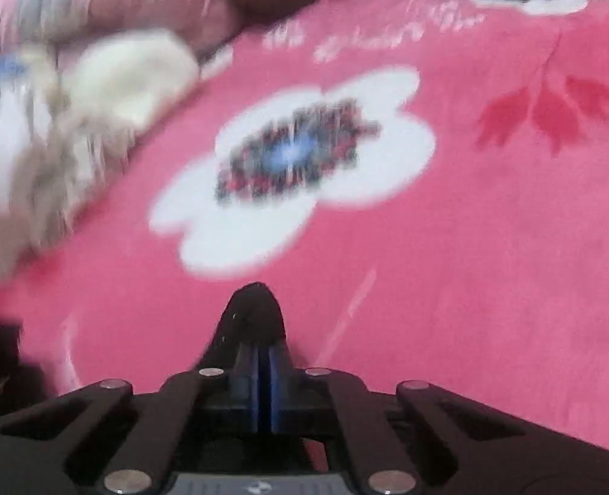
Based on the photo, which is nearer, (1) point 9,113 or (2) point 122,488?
(2) point 122,488

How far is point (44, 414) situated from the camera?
0.225 ft

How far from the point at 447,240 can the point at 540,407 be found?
0.11 m

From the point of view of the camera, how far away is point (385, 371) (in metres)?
0.20

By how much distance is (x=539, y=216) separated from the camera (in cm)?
23.0

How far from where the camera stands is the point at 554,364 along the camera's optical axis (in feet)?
0.54

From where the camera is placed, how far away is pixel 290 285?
0.26 m

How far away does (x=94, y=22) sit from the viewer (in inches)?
22.66

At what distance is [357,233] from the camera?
276mm

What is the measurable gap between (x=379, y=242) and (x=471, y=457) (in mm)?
205

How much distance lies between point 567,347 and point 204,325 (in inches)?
7.89

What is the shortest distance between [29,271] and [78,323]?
0.18m

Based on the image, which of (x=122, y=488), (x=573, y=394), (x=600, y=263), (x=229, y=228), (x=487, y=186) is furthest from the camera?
(x=229, y=228)

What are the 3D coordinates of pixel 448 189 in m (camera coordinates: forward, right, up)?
(0.277, 0.093, 0.038)

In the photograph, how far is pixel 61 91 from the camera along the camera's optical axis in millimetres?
468

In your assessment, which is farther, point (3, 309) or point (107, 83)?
point (107, 83)

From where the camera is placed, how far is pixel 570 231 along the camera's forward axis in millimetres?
213

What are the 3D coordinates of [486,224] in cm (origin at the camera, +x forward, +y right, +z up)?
(24.2, 10.4, 1.4)

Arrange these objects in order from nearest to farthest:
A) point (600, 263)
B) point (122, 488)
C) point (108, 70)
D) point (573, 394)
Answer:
point (122, 488) → point (573, 394) → point (600, 263) → point (108, 70)

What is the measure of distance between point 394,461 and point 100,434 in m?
0.05

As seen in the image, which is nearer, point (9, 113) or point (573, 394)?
point (573, 394)

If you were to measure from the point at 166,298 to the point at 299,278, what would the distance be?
102 mm

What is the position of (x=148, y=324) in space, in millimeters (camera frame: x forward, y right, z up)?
(289, -105, -52)
